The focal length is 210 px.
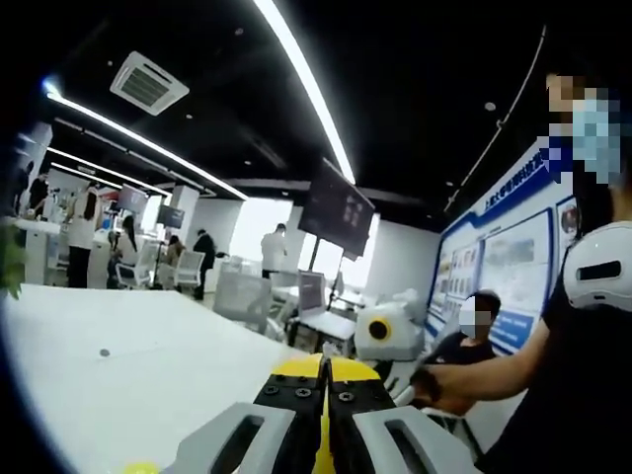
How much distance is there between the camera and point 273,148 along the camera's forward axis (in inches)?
114.92

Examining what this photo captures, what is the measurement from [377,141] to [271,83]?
59.09 inches

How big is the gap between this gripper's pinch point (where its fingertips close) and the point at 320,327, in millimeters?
850

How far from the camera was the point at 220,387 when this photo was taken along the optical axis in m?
0.43

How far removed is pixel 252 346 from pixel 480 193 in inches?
124.92

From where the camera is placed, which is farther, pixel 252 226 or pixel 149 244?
pixel 252 226

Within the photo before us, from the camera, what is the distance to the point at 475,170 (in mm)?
2135

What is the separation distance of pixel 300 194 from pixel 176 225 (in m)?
2.92

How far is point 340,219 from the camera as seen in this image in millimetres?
1039

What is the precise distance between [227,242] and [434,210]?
509.8 cm

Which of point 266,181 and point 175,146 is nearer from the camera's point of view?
point 175,146

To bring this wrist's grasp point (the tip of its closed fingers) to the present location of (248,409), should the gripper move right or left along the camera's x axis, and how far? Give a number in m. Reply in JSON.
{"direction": "left", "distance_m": 0.023}

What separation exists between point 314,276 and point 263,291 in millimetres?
713

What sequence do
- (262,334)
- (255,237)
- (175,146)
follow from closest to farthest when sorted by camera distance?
1. (262,334)
2. (175,146)
3. (255,237)

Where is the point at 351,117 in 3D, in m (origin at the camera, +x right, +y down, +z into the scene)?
(0.269, -1.599, 1.955)

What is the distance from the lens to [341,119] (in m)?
2.04

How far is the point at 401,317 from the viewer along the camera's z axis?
0.672 ft

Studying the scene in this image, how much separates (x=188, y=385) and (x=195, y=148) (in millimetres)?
4007

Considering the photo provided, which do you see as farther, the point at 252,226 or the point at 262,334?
the point at 252,226

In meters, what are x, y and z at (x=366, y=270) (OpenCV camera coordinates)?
(0.892, 0.252, 4.656)

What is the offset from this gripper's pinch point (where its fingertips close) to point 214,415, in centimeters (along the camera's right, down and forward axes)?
(-24.8, 29.8, 19.3)

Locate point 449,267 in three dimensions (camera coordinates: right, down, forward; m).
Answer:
(2.156, 0.144, 3.235)

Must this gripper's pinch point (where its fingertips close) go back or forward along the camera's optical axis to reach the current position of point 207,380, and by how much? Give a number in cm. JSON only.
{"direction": "forward", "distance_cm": 31.0}

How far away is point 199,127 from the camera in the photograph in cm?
222.8

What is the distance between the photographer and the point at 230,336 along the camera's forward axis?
77.9 cm

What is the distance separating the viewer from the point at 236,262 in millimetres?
4047

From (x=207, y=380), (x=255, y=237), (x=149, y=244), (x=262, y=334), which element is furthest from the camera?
(x=255, y=237)
